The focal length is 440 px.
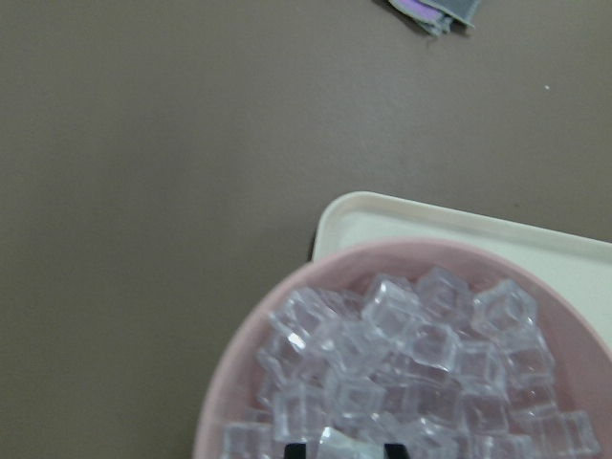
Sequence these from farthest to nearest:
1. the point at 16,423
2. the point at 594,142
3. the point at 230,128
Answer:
the point at 594,142 → the point at 230,128 → the point at 16,423

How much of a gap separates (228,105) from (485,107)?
0.22m

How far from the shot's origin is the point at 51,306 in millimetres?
288

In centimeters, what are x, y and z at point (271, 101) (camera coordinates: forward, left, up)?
(35.7, 2.9, 10.2)

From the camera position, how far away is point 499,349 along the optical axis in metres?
0.23

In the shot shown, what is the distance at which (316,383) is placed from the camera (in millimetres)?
217

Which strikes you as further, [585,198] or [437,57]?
[437,57]

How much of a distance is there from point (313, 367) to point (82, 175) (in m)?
0.22

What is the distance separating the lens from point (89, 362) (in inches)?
10.99

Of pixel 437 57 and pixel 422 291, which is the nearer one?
pixel 422 291

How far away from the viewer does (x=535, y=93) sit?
386 mm

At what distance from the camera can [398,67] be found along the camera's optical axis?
15.00 inches

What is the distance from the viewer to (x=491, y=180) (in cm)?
35.2

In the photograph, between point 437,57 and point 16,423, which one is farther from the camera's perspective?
point 437,57

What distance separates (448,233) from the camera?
0.33m

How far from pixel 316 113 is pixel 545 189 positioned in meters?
0.19

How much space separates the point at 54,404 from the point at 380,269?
0.702 ft

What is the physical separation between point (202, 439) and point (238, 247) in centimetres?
14.4

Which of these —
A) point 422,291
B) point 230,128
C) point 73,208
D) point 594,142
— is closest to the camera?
point 422,291

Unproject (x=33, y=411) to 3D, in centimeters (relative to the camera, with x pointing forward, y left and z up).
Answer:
(26.7, 16.6, -11.2)

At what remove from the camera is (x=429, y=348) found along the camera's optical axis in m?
0.23

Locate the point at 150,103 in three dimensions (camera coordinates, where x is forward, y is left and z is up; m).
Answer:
(0.345, 0.122, 0.097)

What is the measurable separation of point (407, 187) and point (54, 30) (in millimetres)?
313
